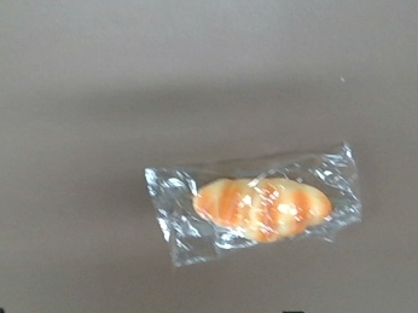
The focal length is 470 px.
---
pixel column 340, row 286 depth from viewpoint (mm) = 510
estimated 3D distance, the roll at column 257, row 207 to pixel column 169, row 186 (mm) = 89
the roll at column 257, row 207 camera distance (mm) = 445
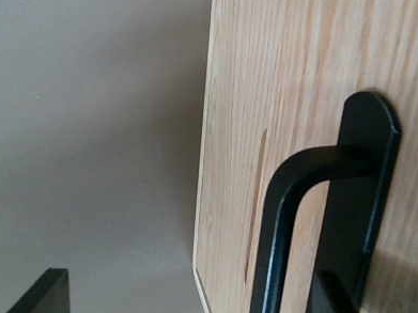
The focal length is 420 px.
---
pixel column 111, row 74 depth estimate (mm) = 349
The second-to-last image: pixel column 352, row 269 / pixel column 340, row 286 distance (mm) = 22
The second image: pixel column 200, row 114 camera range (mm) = 387
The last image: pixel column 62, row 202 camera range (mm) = 390
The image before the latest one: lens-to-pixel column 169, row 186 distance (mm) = 465
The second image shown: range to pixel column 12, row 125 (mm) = 347
